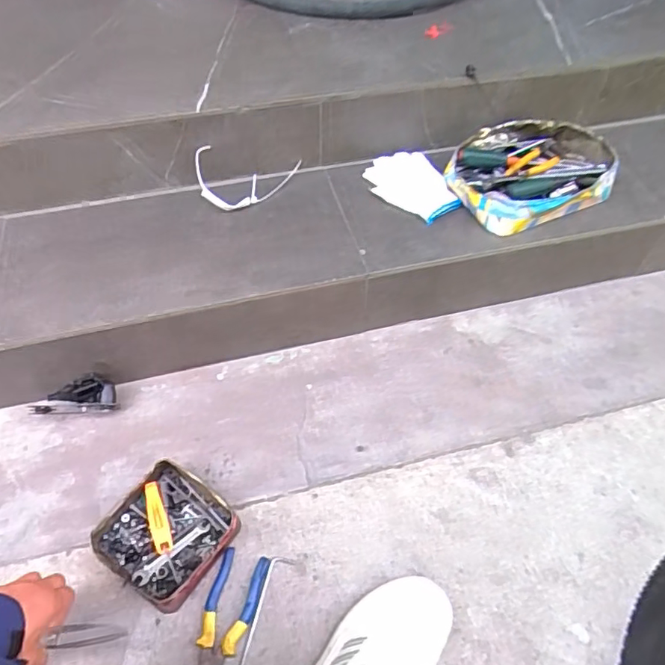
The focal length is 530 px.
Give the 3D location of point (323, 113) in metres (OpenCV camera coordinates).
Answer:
(-0.016, -0.370, 0.901)

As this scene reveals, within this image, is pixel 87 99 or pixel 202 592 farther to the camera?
pixel 87 99

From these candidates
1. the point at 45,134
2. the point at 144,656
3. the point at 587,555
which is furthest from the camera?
the point at 45,134

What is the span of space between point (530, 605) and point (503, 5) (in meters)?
1.06

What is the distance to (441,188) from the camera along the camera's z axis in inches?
37.84

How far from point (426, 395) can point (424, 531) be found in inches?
8.96

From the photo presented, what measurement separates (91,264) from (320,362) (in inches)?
16.53

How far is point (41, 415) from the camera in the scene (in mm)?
887

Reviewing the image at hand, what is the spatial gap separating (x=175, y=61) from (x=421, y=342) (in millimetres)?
675

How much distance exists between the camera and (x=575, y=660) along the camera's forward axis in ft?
2.27

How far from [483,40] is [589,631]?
3.194ft

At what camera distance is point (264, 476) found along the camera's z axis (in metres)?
0.83

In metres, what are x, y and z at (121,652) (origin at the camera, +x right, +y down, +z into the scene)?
(-0.274, 0.415, 0.693)

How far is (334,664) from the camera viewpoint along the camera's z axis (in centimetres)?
63.0

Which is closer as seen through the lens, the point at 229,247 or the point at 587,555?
the point at 587,555

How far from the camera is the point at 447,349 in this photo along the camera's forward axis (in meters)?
0.97

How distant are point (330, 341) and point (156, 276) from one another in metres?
0.33

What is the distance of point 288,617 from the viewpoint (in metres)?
0.72

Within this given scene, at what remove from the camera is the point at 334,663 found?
2.068ft

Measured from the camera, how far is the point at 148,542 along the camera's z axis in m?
0.75

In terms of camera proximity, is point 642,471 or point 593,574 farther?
point 642,471

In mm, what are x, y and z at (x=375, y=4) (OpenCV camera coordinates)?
(83, -630, 1027)

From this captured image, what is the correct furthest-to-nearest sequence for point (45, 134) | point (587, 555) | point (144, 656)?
point (45, 134) → point (587, 555) → point (144, 656)
